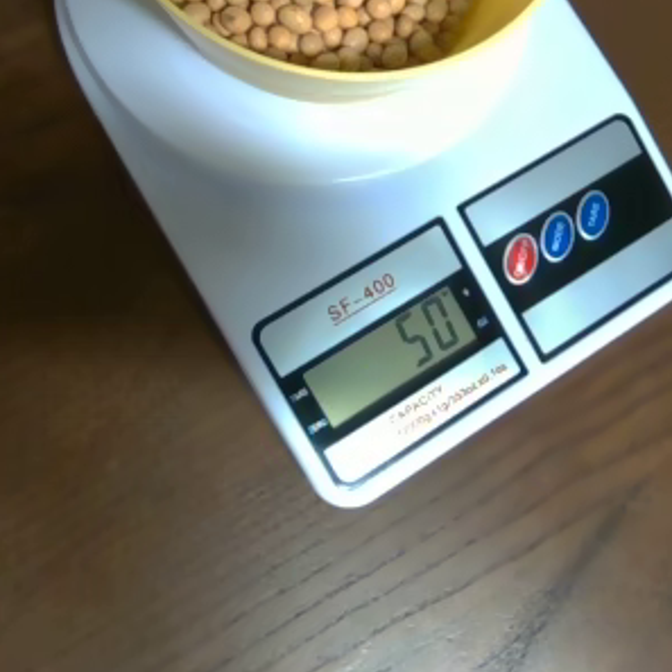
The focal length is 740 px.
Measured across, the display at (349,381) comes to 1.8 cm.
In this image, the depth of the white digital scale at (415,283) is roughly 22.1 cm.
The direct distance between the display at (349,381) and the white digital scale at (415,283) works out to 3.5 cm.
